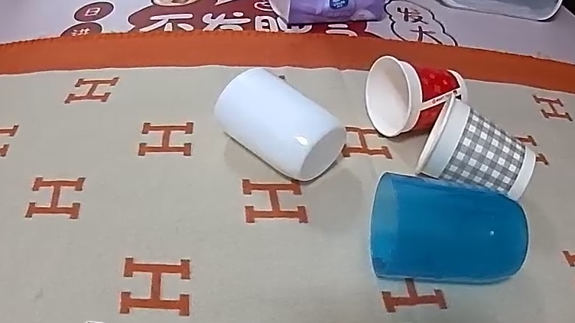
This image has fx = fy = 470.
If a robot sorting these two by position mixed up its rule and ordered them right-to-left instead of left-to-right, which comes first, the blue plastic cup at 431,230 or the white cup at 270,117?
The blue plastic cup.
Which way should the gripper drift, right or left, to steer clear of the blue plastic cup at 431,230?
Left.
